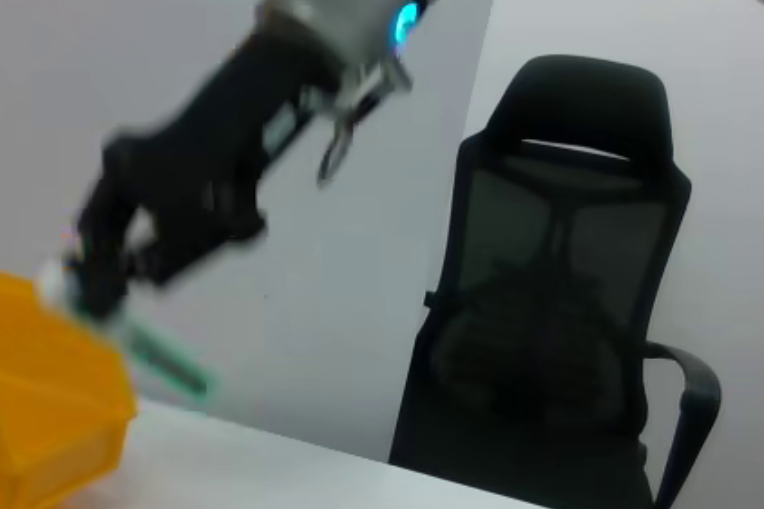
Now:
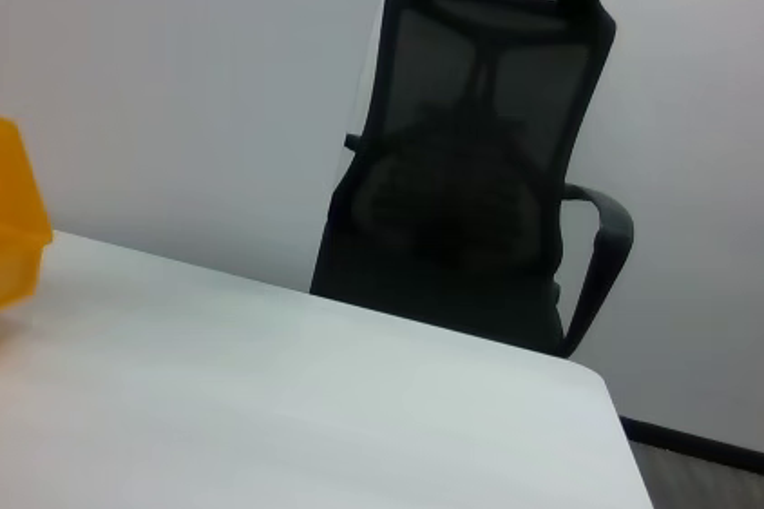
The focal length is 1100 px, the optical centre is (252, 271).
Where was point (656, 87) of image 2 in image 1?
[736, 244]
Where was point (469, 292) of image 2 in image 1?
[551, 452]
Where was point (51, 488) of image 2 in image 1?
out of view
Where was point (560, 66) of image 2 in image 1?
[636, 223]
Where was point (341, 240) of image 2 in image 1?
[417, 396]
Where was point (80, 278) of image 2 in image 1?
[162, 448]
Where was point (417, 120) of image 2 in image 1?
[492, 277]
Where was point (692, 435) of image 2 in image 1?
out of view
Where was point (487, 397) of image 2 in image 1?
out of view
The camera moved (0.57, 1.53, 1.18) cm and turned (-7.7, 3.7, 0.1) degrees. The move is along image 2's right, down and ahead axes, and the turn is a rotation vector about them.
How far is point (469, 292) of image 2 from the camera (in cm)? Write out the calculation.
In image 1: (551, 452)
Lens distortion: small
Without the rotation = (551, 452) rotated by (7.7, -3.7, -0.1) degrees = (473, 300)
Parallax in y = 300 - 292 = 8 px, too small to triangulate
Depth ~ 220.0 cm
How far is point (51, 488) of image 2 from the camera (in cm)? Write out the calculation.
In image 1: out of view, so can't triangulate
Depth ~ 48.0 cm
